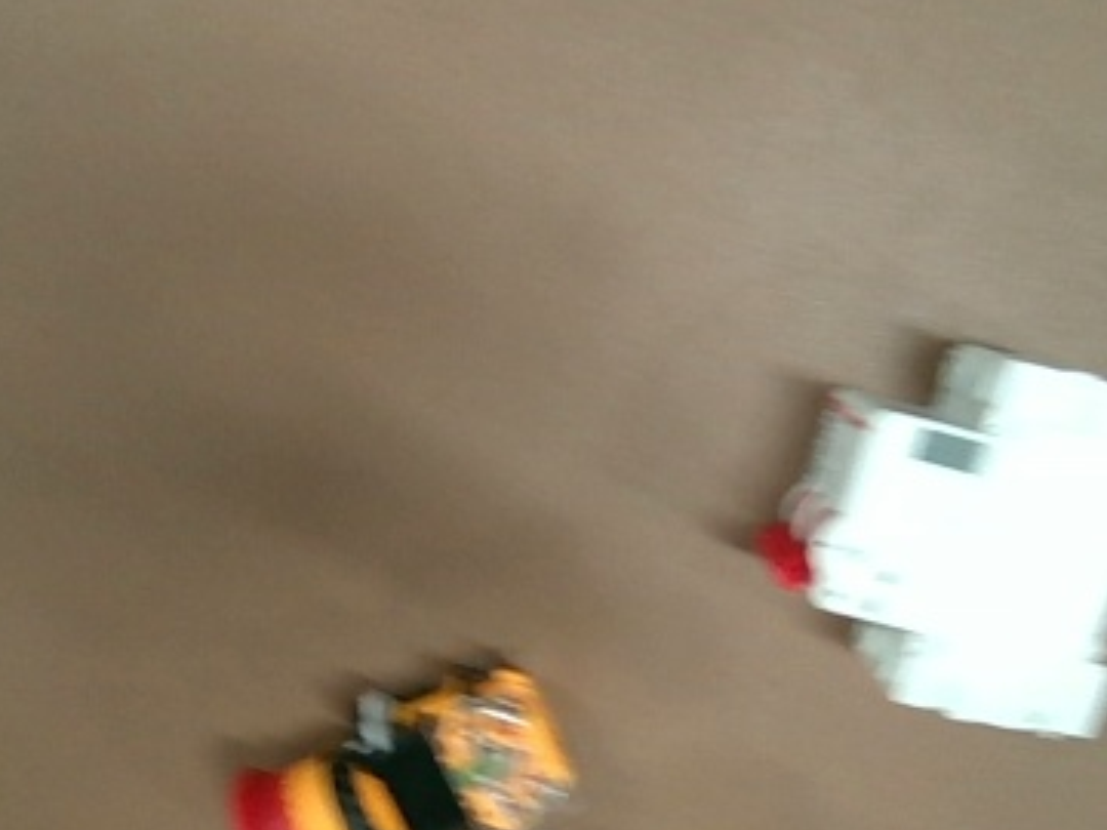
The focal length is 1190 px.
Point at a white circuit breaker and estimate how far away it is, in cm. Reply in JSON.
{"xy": [967, 524], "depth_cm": 24.7}
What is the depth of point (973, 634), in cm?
25.2
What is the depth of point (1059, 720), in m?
0.255
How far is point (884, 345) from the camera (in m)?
0.273
